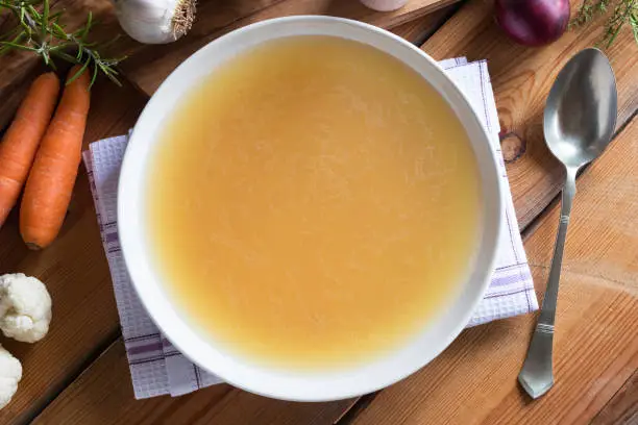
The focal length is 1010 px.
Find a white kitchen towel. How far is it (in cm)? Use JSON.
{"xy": [190, 376], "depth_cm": 59.8}
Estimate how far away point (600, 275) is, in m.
0.626
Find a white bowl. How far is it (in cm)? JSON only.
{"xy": [262, 373], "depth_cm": 57.2}
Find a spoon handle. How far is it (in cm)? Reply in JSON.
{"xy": [543, 330], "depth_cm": 61.7}
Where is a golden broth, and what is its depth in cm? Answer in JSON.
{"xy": [313, 202], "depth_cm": 57.7}
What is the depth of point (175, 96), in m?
0.570
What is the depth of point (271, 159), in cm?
57.7
